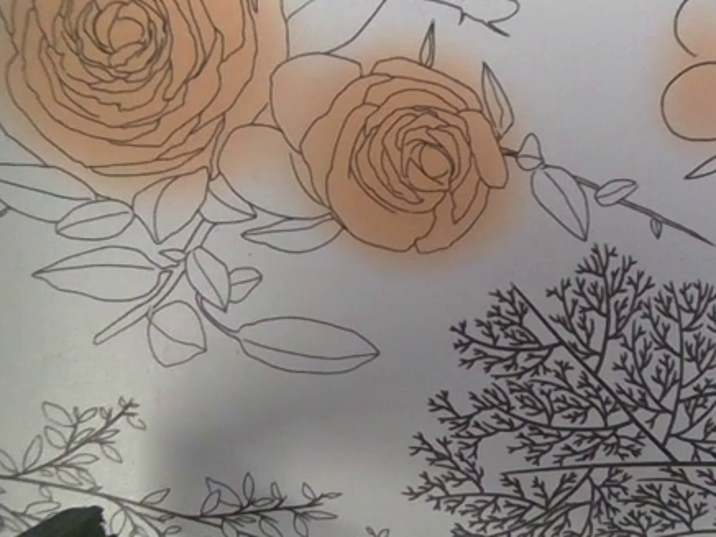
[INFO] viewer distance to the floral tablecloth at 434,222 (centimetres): 10.0
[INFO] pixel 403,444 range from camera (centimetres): 10.5
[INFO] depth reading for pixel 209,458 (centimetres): 10.8
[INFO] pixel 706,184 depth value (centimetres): 9.6
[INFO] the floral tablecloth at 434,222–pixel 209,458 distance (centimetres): 4.9
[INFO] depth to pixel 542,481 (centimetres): 10.4
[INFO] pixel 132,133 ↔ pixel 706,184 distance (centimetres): 8.1
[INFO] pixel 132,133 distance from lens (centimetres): 10.3
